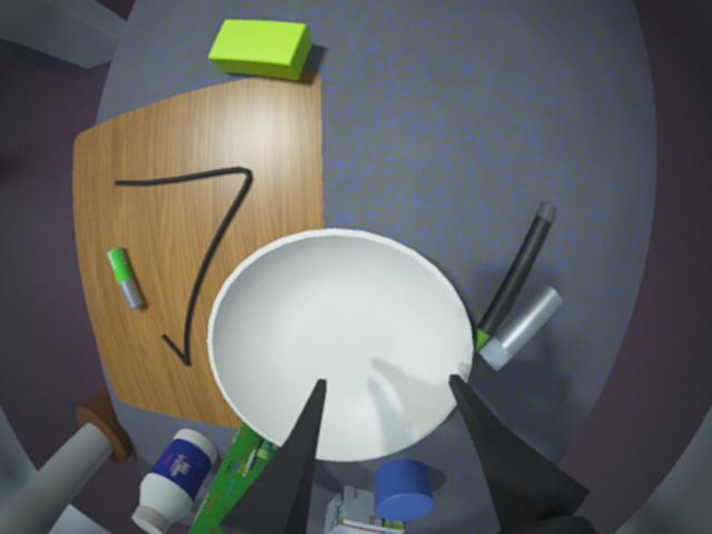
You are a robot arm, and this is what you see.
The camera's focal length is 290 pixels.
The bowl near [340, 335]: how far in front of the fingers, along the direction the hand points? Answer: approximately 56 millimetres
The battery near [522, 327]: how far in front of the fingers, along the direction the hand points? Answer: approximately 41 millimetres
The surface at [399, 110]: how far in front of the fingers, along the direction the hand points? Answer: approximately 56 millimetres
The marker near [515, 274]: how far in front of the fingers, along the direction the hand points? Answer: approximately 47 millimetres
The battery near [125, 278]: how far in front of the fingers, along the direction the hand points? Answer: approximately 46 millimetres
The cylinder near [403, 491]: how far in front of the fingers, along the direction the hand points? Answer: approximately 25 millimetres
